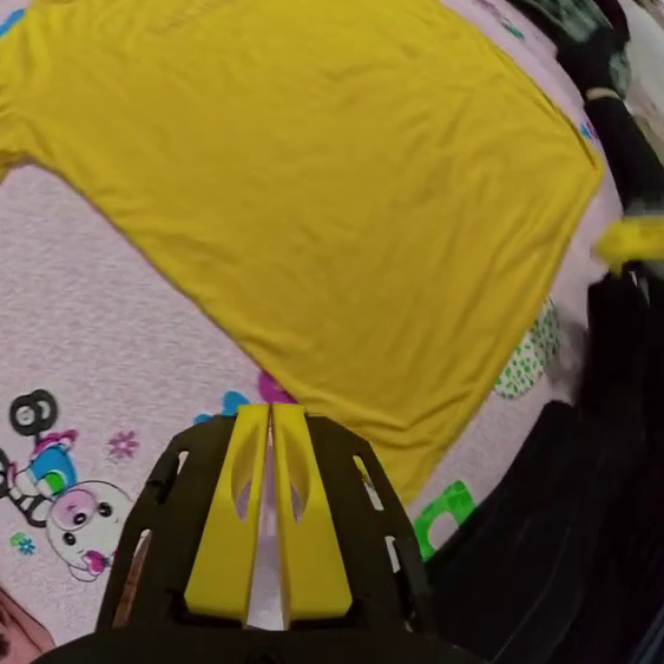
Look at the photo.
Measure the surface at (380, 592) to the surface at (91, 146), straight line. Answer in cm.
=> 32.1 cm
Report the depth value at the surface at (296, 304). Answer in cm.
=> 23.4 cm
If you measured from the camera, how much farther would the surface at (485, 206) be than the surface at (288, 219) (cm)?
=> 5.5 cm
distance camera the surface at (85, 611)
Answer in cm.
=> 16.0 cm
Measured from the camera, is the surface at (57, 211) farther than the surface at (380, 592)? Reply YES or NO.
=> YES
What's the as-the-crow-flies distance from the surface at (485, 206) to the surface at (57, 211) (cm)?
=> 35.6 cm
